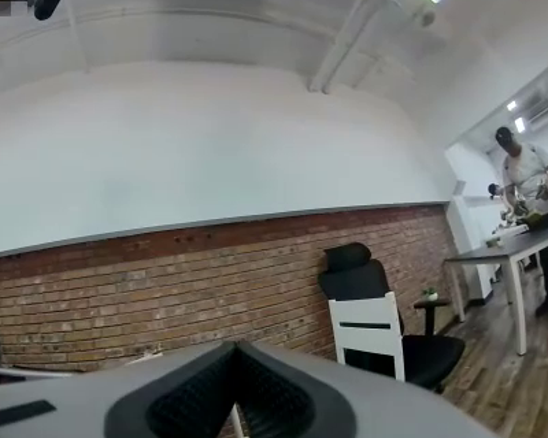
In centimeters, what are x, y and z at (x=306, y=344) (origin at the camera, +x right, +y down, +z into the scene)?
(22.1, 77.0, 115.4)

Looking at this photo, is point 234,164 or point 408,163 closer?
point 234,164

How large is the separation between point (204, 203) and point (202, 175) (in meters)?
0.184

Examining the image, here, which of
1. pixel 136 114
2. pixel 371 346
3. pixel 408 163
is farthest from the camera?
pixel 408 163

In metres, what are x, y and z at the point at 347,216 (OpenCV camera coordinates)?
(0.594, -0.023, 1.671)

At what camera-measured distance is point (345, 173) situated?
1655mm

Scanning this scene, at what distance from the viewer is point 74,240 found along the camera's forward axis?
0.796 m

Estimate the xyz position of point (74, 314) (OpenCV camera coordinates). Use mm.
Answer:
(-1066, 493, 733)

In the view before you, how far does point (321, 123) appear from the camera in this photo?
5.913 feet

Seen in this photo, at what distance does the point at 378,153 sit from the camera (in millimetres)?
1966

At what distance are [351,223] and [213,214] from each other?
110.6cm

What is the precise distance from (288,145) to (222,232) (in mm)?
812

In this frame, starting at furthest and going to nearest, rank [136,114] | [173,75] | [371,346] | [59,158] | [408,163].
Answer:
[408,163] → [173,75] → [136,114] → [59,158] → [371,346]

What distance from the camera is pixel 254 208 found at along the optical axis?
4.035 feet

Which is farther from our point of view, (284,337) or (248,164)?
(248,164)

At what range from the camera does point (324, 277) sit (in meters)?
1.256

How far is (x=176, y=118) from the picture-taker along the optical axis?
128.0cm

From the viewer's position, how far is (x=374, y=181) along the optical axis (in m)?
1.766

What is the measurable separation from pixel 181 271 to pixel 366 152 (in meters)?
1.856

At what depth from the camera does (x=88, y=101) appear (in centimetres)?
108.7

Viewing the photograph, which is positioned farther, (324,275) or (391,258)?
(391,258)

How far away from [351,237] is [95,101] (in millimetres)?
2211

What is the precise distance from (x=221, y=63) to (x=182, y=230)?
5.395 ft
